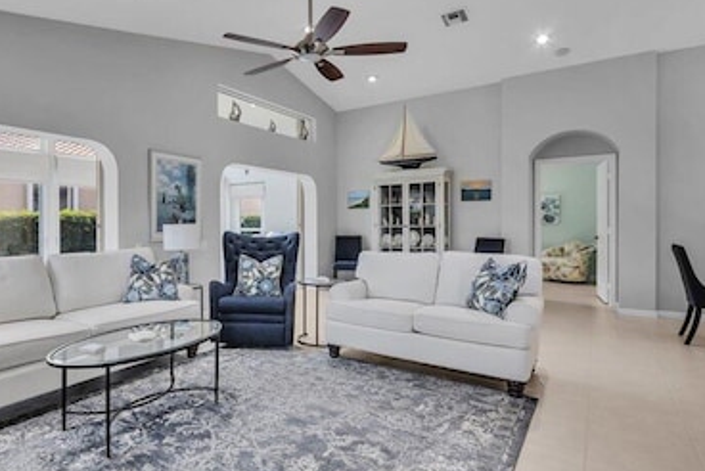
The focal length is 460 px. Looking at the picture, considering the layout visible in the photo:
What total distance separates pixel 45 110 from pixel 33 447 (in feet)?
9.45

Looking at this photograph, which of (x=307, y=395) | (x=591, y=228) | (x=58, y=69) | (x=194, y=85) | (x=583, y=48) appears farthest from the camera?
(x=591, y=228)

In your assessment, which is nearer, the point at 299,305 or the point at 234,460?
the point at 234,460

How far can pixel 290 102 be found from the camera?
273 inches

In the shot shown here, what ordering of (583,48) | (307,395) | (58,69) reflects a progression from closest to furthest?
(307,395) → (58,69) → (583,48)

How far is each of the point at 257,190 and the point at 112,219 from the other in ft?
17.5

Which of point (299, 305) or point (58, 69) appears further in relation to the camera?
point (299, 305)

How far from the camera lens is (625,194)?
6.58 meters

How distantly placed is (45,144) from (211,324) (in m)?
2.81

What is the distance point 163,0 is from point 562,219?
27.9 ft

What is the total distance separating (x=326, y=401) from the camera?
3067 mm

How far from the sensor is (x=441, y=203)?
24.5 feet

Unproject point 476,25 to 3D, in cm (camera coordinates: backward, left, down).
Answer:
(-545, -125, -230)

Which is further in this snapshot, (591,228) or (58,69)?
(591,228)

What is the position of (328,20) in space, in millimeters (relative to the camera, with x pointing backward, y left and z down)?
(-3117, 201, -1447)

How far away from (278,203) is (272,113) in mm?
2781

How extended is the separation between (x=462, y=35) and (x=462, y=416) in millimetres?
4369

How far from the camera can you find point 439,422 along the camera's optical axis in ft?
9.52

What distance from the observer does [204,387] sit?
3.08m

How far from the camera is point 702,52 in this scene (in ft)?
20.7

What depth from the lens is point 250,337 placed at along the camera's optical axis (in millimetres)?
4131

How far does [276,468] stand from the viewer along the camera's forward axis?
7.24ft

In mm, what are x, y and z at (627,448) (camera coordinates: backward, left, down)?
(-2799, -1353, 1104)
